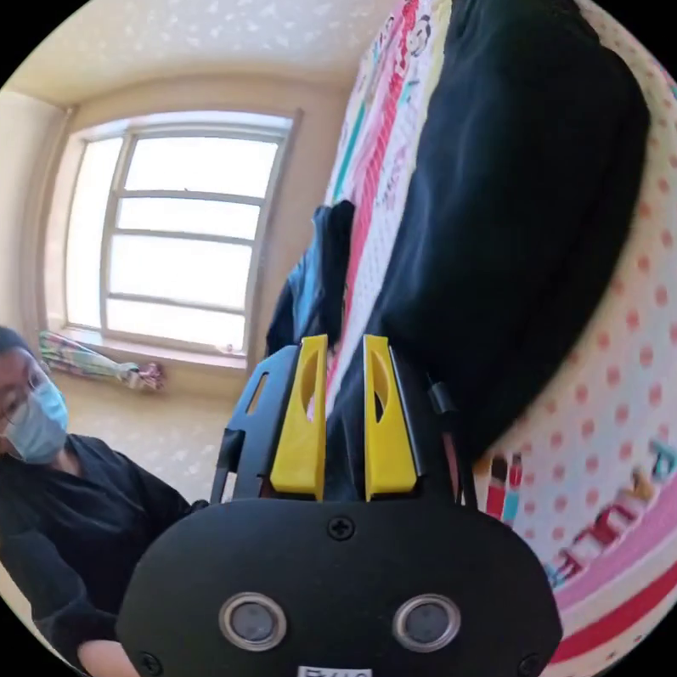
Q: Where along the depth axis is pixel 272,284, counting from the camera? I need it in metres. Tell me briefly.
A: 1.43 m.
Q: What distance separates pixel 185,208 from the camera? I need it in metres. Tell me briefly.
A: 1.29 m.
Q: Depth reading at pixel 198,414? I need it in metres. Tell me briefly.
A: Somewhere near 1.42 m.
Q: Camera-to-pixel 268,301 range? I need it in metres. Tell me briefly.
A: About 1.48 m from the camera.
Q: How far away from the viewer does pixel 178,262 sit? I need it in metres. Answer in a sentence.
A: I'd estimate 1.40 m.
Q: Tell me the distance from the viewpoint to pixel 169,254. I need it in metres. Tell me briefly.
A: Roughly 1.37 m from the viewpoint.
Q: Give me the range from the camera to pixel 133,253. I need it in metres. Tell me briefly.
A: Maybe 1.30 m.
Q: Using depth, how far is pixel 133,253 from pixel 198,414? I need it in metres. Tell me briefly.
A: roughly 1.28 m
